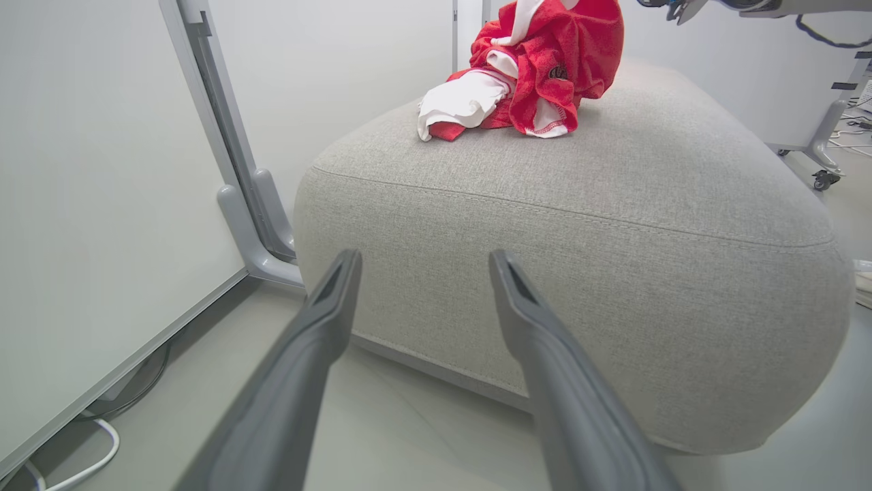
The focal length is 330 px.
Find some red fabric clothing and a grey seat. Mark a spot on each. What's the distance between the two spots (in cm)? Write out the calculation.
Red fabric clothing: pixel (564, 55), depth: about 34.3 cm
Grey seat: pixel (664, 227), depth: about 25.2 cm
Offset across the image: about 18.6 cm
Depth offset = 34.3 - 25.2 = 9.1 cm
Straight-line distance = sqrt(offset across the image^2 + depth offset^2) = sqrt(18.6^2 + 9.1^2) = 20.7 cm
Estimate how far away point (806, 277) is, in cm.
22.2
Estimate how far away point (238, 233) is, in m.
0.617
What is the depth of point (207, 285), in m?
0.582
